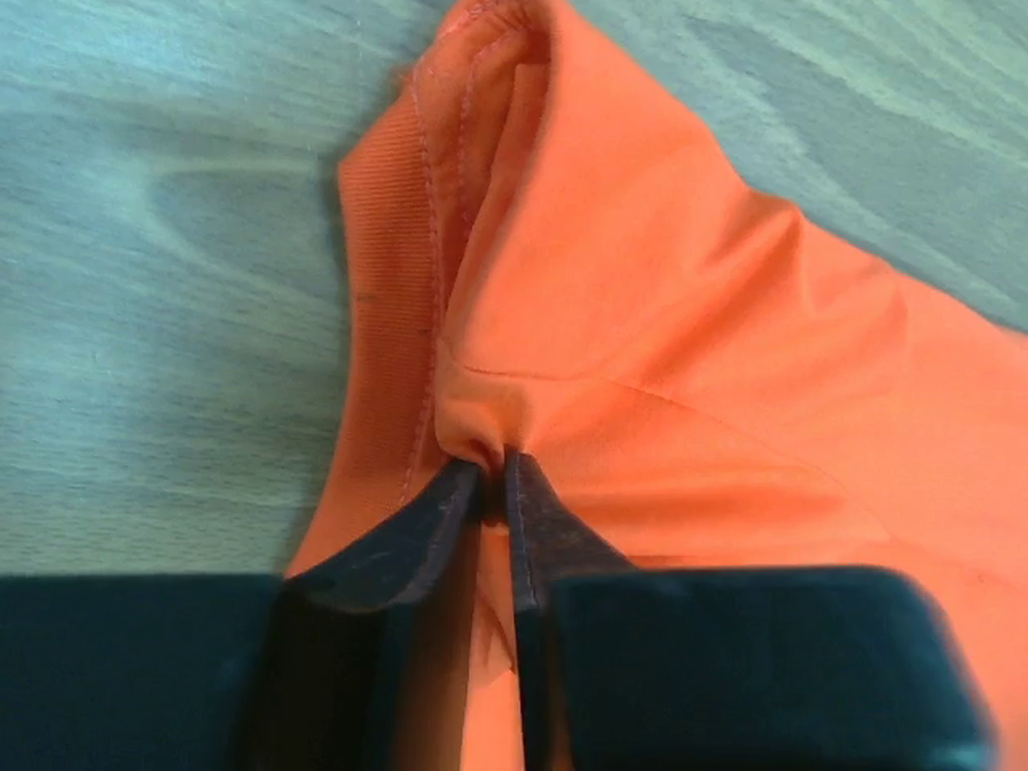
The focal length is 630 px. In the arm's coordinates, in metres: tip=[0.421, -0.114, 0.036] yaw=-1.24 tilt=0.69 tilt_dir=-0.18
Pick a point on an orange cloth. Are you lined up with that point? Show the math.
Orange cloth: at (726, 384)
Spot straight below the gripper: (493, 462)
Error right in the picture ≈ 0.071 m
Error up in the picture ≈ 0.009 m
Picture right, in the arm's axes = (cos(yaw), sin(yaw)) = (cos(-1.24), sin(-1.24)) = (0.325, -0.946)
Picture up, in the arm's axes = (-sin(yaw), cos(yaw)) = (0.946, 0.325)
Move = error right × picture right + error up × picture up = 0.071 × (0.325, -0.946) + 0.009 × (0.946, 0.325) = (0.032, -0.064) m
New position = tip + move = (0.421, -0.114) + (0.032, -0.064) = (0.453, -0.178) m
Distance to move = √(0.032² + (-0.064)²) = 0.072 m
Lined up (within 0.02 m)? 0.072 ≥ 0.02, so no
